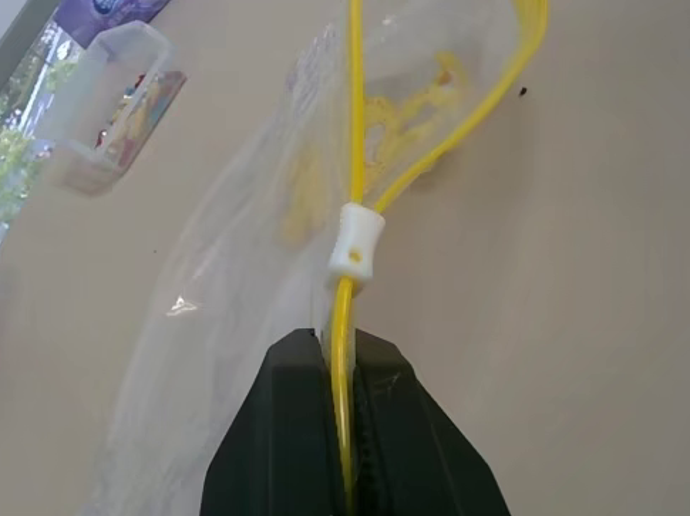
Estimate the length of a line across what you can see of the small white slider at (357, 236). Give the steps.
True size ≈ 1.1 cm
Opposite edges: (348, 278), (365, 207)
Size in pixels = √((365 - 348)² + (278 - 207)²) = 73 px
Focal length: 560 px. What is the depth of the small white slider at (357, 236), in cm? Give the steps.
Depth = focal length × true size / size in pixels = 560 × 1.1 / 73 = 8.4 cm
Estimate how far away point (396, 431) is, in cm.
6.5
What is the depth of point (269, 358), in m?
0.078
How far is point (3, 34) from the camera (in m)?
0.619
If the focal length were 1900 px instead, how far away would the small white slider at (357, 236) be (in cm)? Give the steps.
Depth = focal length × true size / size in pixels = 1900 × 1.1 / 73 = 28.6 cm
